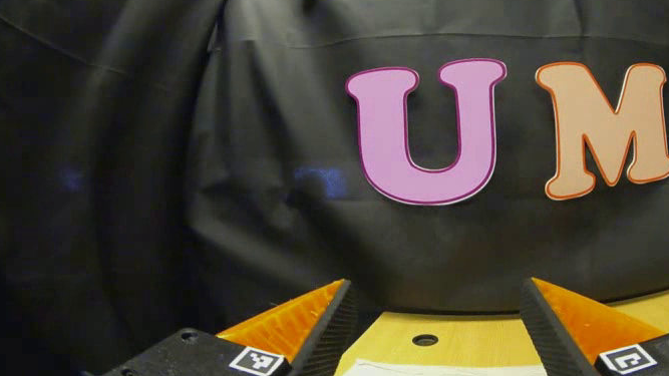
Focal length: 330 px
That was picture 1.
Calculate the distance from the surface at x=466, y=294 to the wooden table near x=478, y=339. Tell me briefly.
Just about 11.5 centimetres.
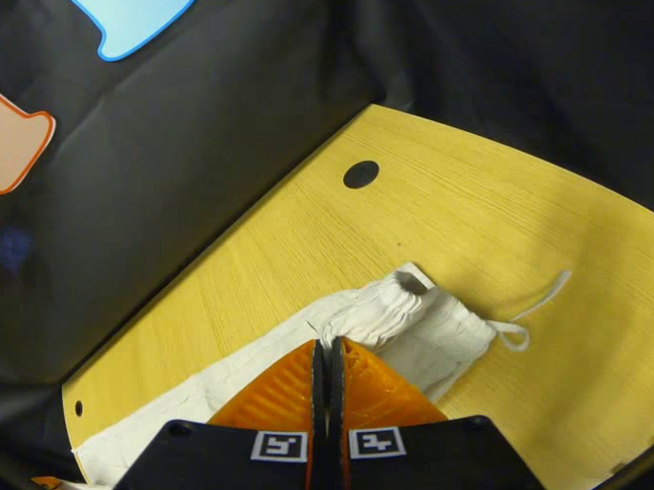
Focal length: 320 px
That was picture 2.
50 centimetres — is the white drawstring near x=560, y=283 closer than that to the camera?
yes
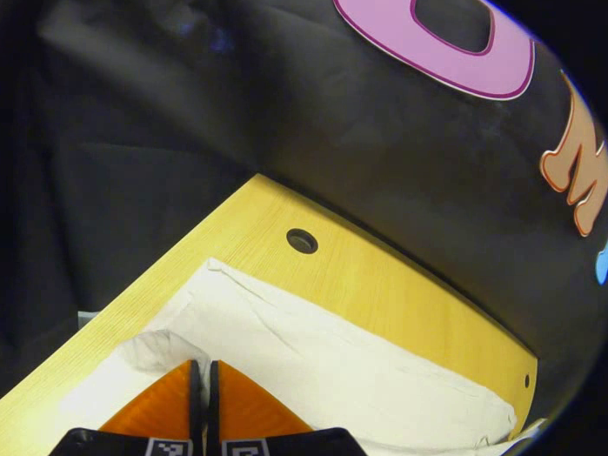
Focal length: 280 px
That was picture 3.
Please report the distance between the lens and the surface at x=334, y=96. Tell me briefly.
Maybe 37.0 centimetres.
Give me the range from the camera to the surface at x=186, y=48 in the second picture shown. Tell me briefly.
Roughly 31.6 centimetres.
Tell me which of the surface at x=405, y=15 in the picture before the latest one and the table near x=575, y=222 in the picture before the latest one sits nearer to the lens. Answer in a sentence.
The table near x=575, y=222 in the picture before the latest one is closer to the camera.
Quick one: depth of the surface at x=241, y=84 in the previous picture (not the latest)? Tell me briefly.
Approximately 37.0 centimetres.
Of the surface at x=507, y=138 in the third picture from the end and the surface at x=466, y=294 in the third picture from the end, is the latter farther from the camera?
yes
